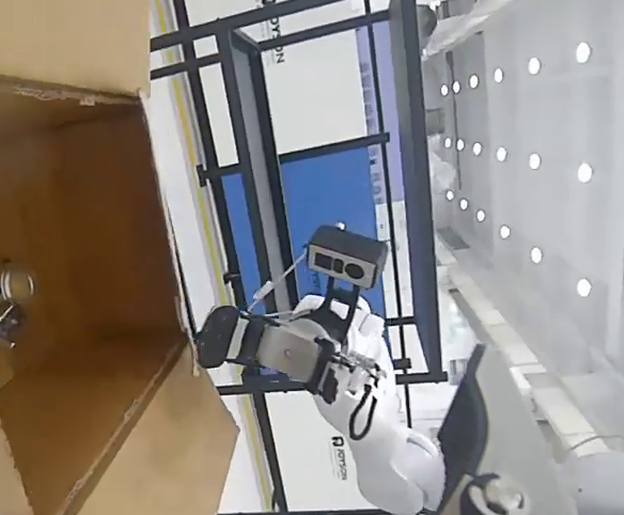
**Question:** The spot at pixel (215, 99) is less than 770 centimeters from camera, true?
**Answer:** Yes.

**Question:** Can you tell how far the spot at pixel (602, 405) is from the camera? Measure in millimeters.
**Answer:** 4846 millimeters.

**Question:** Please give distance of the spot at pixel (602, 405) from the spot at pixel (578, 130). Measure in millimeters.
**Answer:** 2531 millimeters.

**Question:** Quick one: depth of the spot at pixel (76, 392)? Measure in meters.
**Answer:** 0.370 meters.

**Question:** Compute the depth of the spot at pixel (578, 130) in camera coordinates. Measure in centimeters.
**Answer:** 531.9 centimeters.

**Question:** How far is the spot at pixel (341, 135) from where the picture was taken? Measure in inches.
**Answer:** 124.2 inches.

